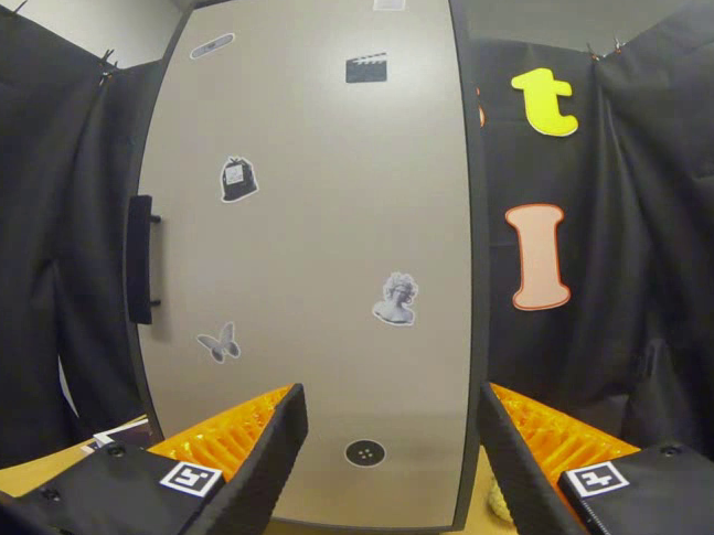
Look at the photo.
Input: Is the surface at (382,18) or the surface at (610,449) the nearer one?
Output: surface at (610,449)
Input: Give the range difference of the surface at (493,53) relative to the surface at (228,84). Give it in millimetres.
Output: 649
Input: How far into the scene is the surface at (311,128), counting from the camera (millimetres)?
Output: 338
Input: Which of the surface at (211,279) and the surface at (193,466) is the camera farther from?
Output: surface at (211,279)
